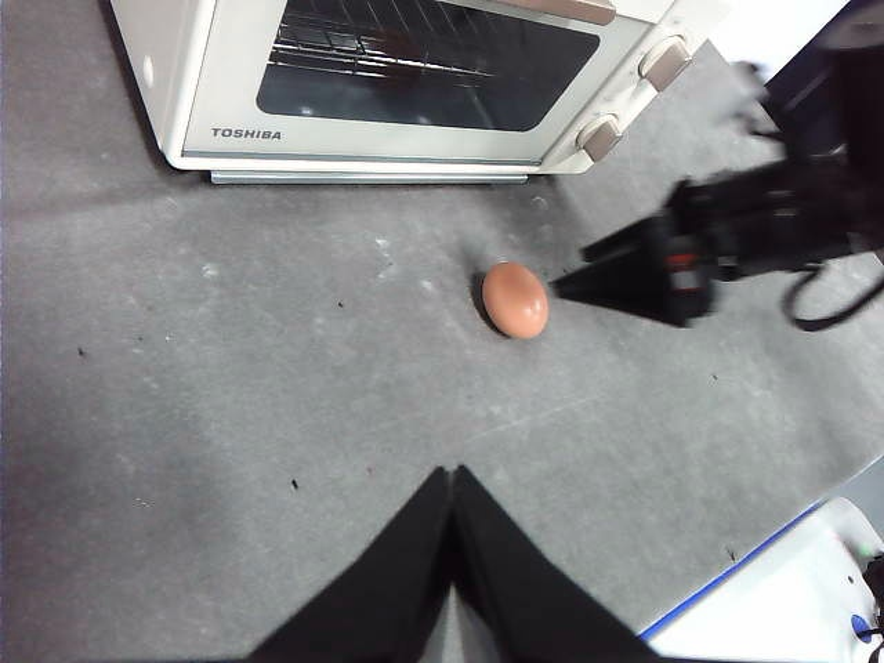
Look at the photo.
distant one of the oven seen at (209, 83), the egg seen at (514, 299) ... The egg.
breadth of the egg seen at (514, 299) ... 0.049 m.
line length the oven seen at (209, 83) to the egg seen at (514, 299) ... 0.236 m.
